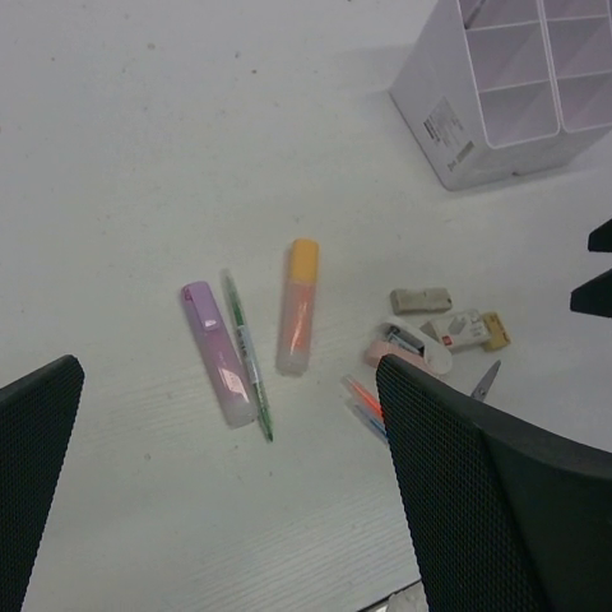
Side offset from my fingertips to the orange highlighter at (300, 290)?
Around 5.1 centimeters to the right.
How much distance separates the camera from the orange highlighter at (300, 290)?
The camera is 41.5 centimeters from the orange highlighter at (300, 290).
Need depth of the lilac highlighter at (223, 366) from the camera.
Somewhere near 38.0 centimeters.
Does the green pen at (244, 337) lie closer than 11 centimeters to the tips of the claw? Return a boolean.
False
